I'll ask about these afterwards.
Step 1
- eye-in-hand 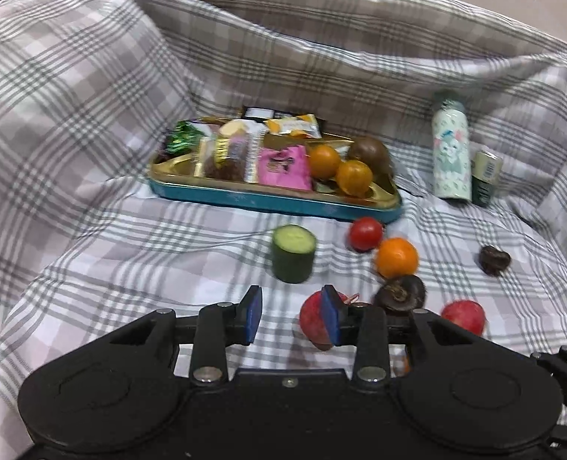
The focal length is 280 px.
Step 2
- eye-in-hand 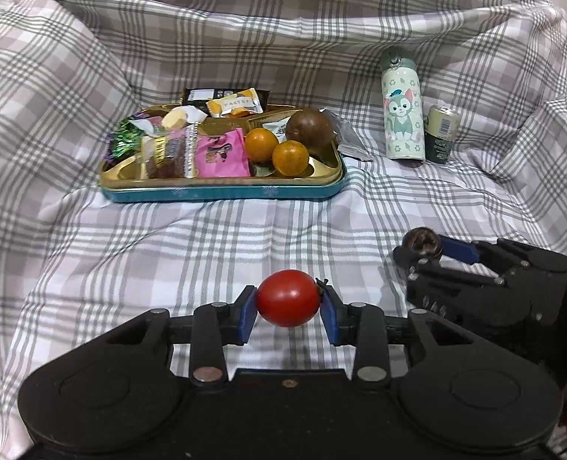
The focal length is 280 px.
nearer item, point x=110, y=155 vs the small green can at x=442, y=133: point x=110, y=155
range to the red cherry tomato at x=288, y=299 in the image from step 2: 0.136 meters
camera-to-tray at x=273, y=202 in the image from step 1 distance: 0.293 meters
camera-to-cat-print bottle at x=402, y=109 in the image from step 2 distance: 0.366 meters
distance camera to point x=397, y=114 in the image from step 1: 0.438 meters
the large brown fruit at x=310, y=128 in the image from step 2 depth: 0.319 meters
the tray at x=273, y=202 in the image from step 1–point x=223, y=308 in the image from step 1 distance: 0.199 meters
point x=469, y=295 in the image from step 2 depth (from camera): 0.131 meters
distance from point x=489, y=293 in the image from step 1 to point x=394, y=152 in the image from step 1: 0.304 meters
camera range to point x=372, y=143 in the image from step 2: 0.432 meters
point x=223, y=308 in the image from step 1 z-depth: 0.103 meters
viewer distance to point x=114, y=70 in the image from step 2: 0.330 meters
